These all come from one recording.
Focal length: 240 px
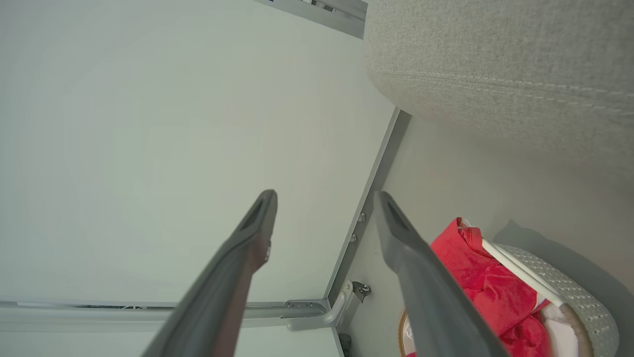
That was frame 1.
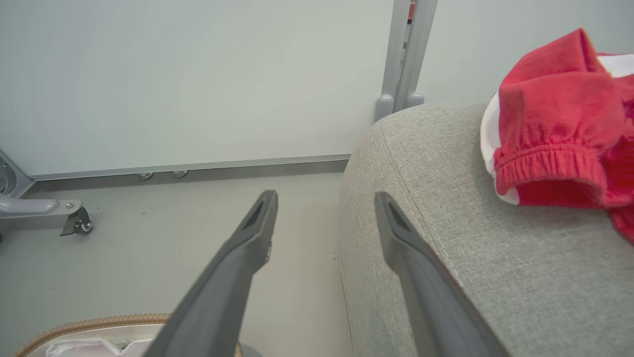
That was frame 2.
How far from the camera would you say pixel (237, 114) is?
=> 0.554 meters
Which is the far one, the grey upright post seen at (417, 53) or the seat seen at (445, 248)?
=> The grey upright post
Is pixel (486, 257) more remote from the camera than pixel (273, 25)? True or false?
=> False
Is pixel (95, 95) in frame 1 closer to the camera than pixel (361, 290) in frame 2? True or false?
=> False
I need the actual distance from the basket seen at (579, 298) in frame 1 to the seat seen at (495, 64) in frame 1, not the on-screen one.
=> 0.312 meters
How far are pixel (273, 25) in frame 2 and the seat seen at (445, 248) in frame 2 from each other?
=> 0.463 meters
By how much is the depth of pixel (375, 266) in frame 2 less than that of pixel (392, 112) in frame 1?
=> 0.516 meters
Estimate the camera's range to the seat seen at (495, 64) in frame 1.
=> 0.164 meters
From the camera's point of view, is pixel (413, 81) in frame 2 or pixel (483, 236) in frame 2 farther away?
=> Pixel (413, 81) in frame 2
